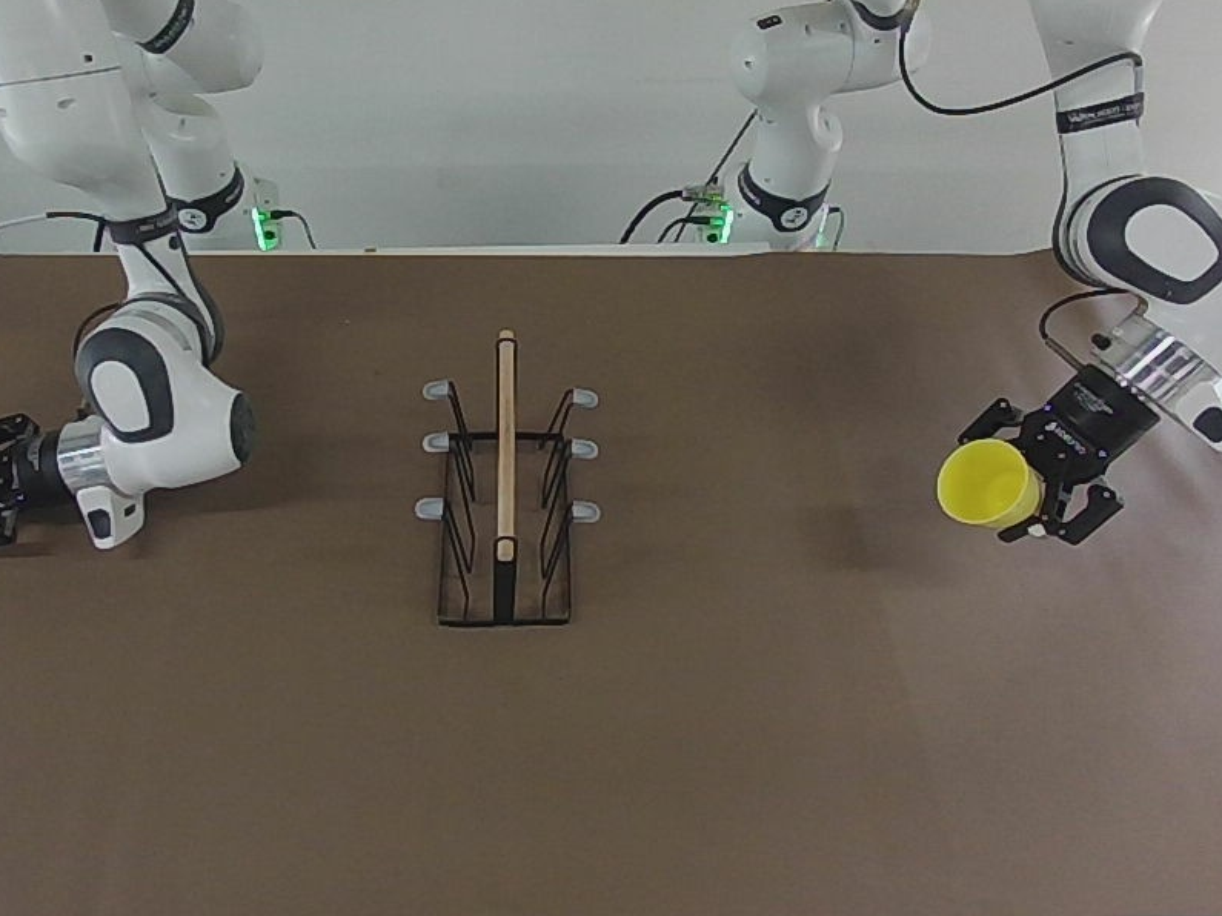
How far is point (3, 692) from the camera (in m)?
0.895
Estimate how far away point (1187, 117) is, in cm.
186.1
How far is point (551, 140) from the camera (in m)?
1.850
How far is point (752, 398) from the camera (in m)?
1.118
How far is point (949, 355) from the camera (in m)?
1.159
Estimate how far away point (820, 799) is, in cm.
85.0
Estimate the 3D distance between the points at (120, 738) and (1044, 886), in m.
0.827
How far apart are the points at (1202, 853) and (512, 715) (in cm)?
62.0
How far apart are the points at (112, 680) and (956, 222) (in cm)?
192.9
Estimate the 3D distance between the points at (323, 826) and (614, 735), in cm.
27.5
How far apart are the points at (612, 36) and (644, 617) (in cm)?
115.0
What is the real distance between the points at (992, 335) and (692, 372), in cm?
38.8
